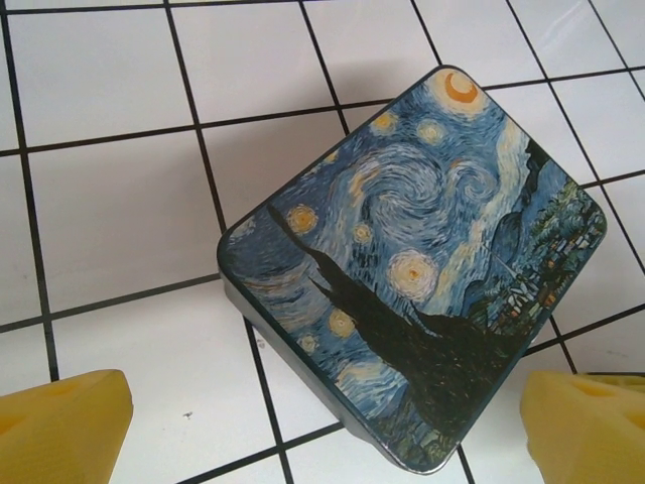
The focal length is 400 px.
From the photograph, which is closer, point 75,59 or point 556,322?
point 75,59

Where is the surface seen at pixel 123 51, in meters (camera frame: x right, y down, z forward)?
(-0.131, -0.128, 0.262)

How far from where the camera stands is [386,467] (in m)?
0.221

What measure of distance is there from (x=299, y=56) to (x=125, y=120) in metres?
0.131

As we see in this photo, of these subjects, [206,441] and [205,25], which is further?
[205,25]

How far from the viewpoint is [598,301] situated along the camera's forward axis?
28.6cm

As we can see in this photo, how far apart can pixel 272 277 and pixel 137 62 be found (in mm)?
196

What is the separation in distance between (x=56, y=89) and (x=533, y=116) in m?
0.350

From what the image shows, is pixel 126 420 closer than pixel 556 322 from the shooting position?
Yes

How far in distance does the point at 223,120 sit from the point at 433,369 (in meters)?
0.200

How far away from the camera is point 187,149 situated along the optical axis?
252mm

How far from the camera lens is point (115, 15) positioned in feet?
0.881

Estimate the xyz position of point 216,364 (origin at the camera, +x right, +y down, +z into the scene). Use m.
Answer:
(-0.057, 0.066, 0.218)

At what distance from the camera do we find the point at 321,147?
0.273 m

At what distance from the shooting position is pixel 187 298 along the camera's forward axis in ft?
0.738

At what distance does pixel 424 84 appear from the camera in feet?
0.693

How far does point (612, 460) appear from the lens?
67 mm
